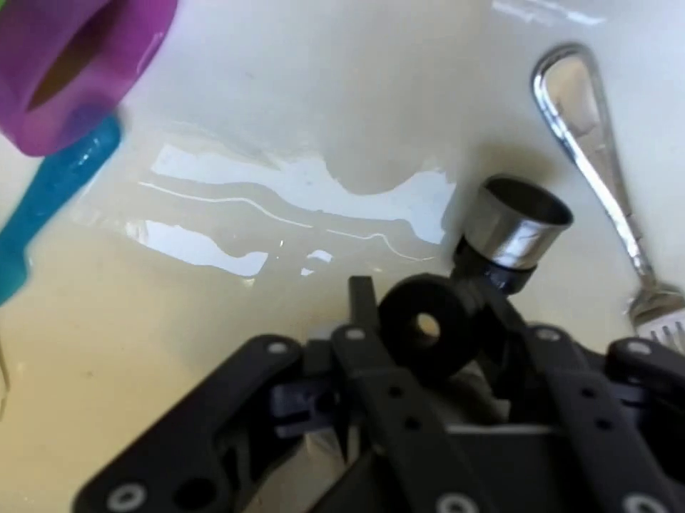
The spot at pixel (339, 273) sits 269mm from the camera.
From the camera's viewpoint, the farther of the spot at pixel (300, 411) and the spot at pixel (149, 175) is the spot at pixel (149, 175).
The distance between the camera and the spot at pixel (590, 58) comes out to 214mm.
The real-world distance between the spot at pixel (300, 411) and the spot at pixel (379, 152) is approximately 145mm.
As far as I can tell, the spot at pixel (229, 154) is 235mm from the camera.
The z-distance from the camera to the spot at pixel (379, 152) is 235mm.
